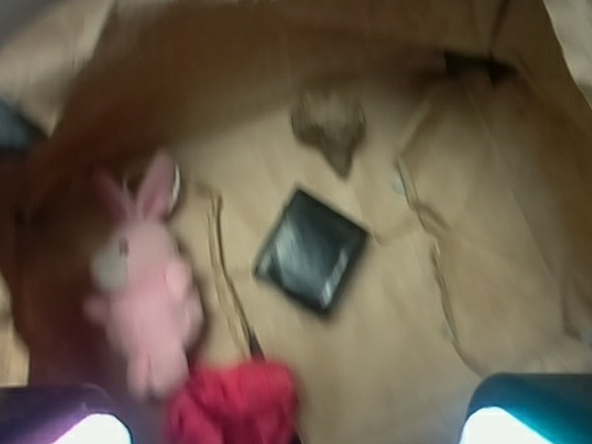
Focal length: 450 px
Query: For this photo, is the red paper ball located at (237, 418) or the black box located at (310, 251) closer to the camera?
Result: the red paper ball
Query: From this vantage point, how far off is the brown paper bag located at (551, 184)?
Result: 22.8 cm
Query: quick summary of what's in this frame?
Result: A blurry view of a pink plush bunny, a dark square item, a small brown lump and a crumpled red item on creased brown paper.
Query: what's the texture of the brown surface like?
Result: creased and wrinkled
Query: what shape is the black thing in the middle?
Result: It's roughly square, with its corners turned like a diamond.
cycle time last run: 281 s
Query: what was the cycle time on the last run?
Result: 281 s
